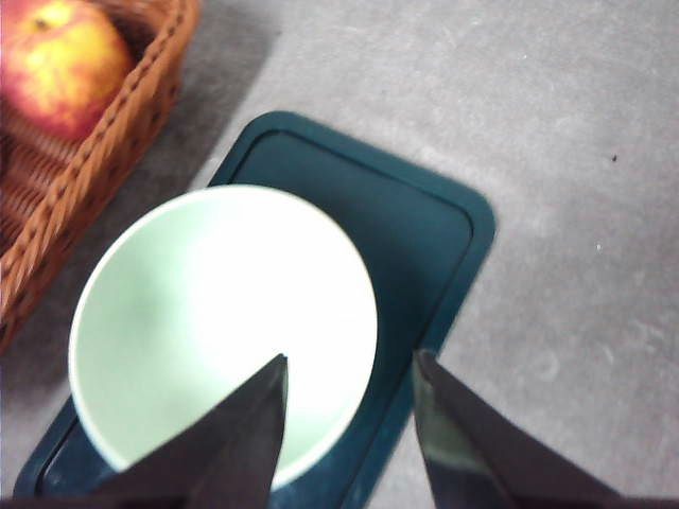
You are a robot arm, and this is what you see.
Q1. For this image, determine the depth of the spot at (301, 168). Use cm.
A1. 28.5 centimetres

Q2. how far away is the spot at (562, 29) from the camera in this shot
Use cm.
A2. 29.6 centimetres

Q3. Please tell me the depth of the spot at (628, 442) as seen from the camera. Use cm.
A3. 23.1 centimetres

